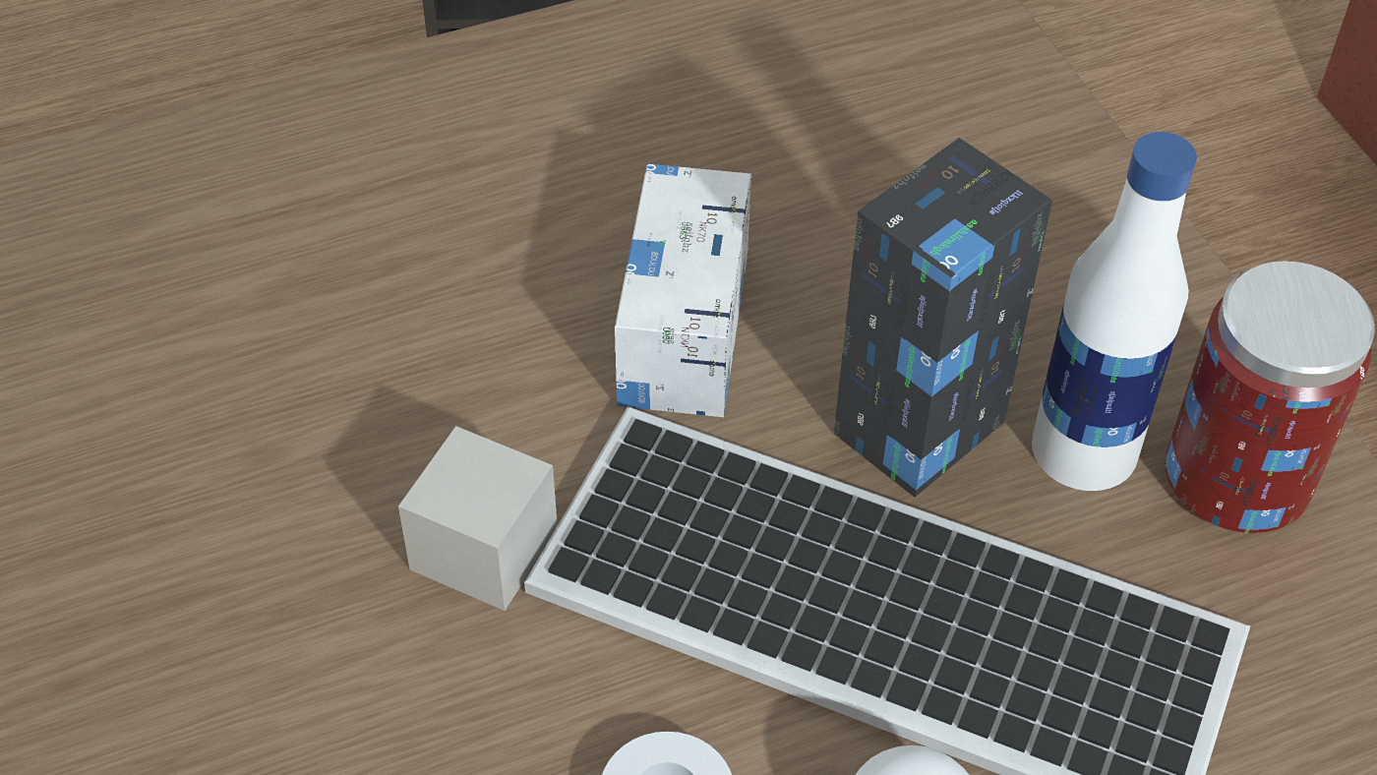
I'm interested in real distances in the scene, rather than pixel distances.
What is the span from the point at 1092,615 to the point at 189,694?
0.468 metres

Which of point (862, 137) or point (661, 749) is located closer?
point (661, 749)

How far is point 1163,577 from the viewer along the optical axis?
3.488ft

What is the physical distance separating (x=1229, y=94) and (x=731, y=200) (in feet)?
5.257

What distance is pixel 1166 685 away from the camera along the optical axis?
1001 millimetres

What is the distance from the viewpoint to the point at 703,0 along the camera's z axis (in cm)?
135.9

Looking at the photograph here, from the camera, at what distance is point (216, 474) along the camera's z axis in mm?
1101

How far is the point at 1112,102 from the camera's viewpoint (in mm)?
2554

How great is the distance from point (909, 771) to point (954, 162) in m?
0.307

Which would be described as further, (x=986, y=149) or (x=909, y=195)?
(x=986, y=149)

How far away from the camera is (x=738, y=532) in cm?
105.9

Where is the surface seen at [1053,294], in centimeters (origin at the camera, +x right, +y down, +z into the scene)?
(22.0, -5.6, 119.1)

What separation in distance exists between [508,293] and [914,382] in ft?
0.921

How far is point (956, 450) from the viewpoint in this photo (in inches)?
43.25

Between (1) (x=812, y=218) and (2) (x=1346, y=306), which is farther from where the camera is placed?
(1) (x=812, y=218)

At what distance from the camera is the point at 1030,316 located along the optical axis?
3.872 feet

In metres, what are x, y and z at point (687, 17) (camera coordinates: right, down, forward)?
(-0.001, -0.253, 1.348)

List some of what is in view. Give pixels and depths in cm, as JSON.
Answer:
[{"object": "keyboard", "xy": [887, 611], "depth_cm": 102.8}, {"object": "jar", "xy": [1269, 395], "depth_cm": 98.8}]
